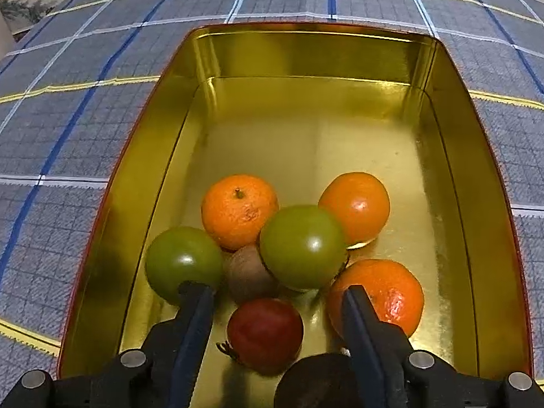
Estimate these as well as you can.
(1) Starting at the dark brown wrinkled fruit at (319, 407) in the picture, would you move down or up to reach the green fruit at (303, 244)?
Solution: Up
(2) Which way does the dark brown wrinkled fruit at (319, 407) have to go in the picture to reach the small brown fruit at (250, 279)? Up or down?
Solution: Up
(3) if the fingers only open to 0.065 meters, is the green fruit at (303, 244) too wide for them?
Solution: No
